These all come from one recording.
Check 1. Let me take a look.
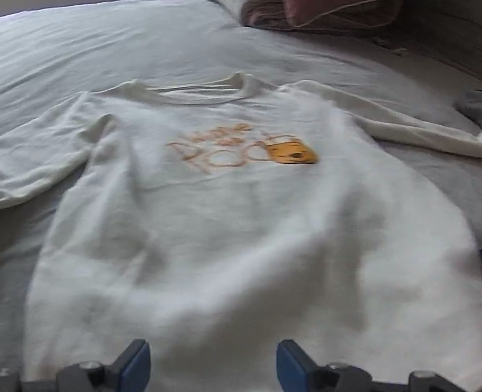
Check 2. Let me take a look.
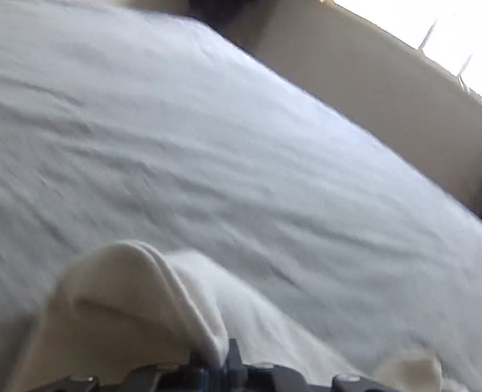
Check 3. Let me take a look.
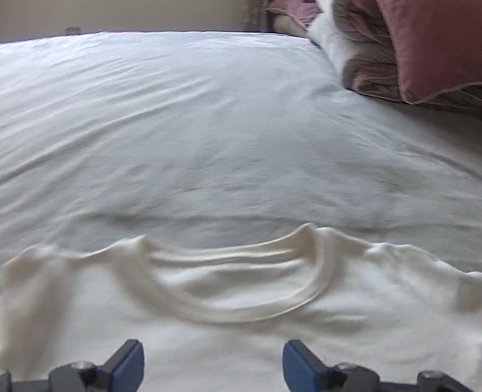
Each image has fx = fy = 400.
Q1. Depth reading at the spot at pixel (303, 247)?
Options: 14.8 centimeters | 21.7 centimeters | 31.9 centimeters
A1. 31.9 centimeters

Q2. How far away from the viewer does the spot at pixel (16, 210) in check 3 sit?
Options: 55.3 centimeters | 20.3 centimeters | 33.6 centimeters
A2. 33.6 centimeters

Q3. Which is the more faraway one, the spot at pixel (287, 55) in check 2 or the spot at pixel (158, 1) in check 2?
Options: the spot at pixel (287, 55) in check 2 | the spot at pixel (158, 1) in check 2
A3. the spot at pixel (287, 55) in check 2

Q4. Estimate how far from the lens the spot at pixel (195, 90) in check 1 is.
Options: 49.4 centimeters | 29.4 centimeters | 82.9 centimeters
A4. 49.4 centimeters

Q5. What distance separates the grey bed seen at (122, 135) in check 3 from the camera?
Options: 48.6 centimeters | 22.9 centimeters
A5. 48.6 centimeters

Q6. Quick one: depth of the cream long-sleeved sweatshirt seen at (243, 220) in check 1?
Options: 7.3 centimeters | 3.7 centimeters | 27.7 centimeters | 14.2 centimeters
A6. 27.7 centimeters

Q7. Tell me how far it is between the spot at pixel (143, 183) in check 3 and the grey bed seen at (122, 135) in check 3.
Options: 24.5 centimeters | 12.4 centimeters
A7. 12.4 centimeters

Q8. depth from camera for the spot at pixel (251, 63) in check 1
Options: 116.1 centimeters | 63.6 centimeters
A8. 63.6 centimeters

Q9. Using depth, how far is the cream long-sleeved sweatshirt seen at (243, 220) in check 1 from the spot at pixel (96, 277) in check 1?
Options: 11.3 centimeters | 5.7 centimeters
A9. 11.3 centimeters

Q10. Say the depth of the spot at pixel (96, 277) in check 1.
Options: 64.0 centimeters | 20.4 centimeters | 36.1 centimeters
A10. 20.4 centimeters

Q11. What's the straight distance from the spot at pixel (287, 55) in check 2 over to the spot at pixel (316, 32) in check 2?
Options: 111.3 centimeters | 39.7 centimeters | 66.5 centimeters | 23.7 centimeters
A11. 23.7 centimeters

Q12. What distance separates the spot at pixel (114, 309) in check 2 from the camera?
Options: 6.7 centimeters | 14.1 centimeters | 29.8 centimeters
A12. 14.1 centimeters

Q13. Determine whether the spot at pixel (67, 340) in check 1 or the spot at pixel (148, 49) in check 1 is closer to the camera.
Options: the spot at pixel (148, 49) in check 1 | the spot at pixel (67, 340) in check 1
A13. the spot at pixel (67, 340) in check 1

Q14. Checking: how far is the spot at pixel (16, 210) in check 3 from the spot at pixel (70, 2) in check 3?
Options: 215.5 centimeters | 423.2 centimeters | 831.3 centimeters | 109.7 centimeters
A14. 215.5 centimeters

